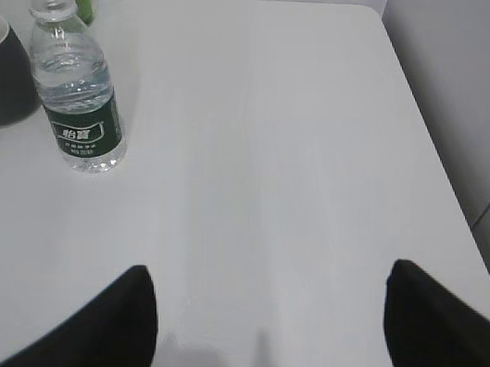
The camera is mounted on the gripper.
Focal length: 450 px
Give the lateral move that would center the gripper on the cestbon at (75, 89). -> 14.6 centimeters to the left, more or less.
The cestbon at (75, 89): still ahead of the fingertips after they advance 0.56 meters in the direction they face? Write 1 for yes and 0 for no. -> 0
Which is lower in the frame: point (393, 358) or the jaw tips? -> In the frame, point (393, 358) appears lower than the jaw tips.
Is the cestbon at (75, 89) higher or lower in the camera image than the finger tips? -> The cestbon at (75, 89) is higher in the camera image.
